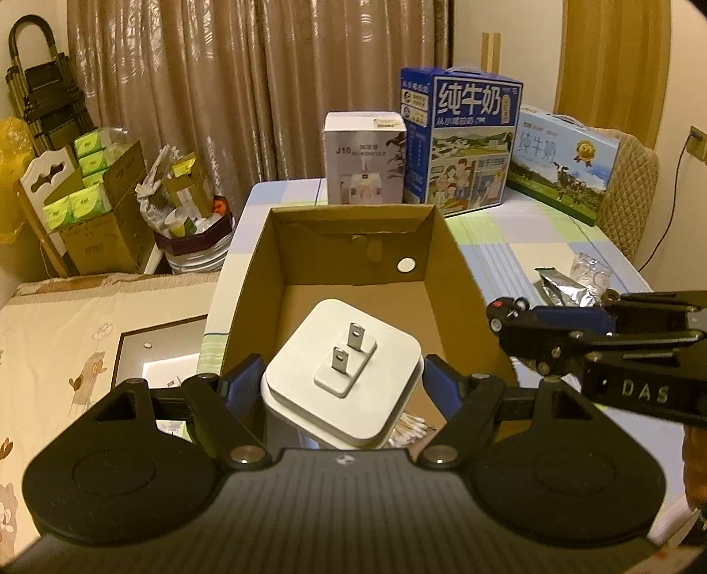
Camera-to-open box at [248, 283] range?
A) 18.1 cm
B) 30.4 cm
B
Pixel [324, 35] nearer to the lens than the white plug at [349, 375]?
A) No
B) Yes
A
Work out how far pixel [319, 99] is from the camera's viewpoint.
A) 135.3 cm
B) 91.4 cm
A
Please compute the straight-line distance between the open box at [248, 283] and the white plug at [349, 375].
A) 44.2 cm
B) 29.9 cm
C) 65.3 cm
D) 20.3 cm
D
